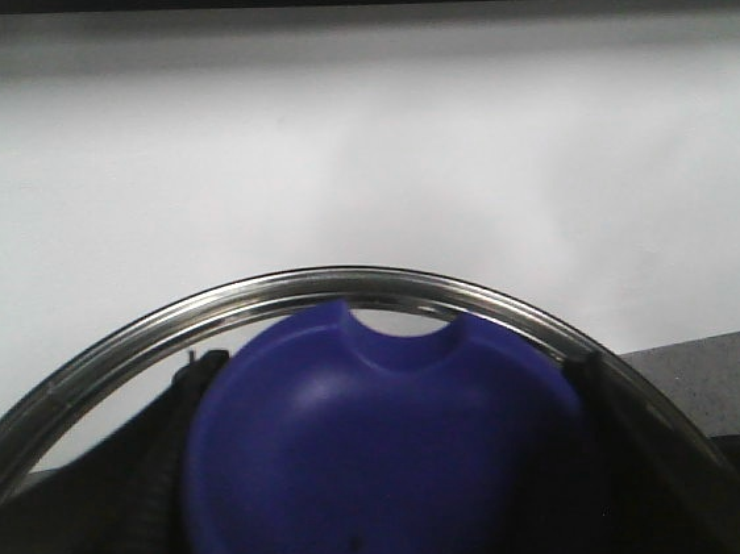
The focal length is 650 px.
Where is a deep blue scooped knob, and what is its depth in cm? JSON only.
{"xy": [345, 440], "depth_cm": 9.7}
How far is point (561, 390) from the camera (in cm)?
9.7
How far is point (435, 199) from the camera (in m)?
0.41
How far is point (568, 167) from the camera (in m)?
0.42
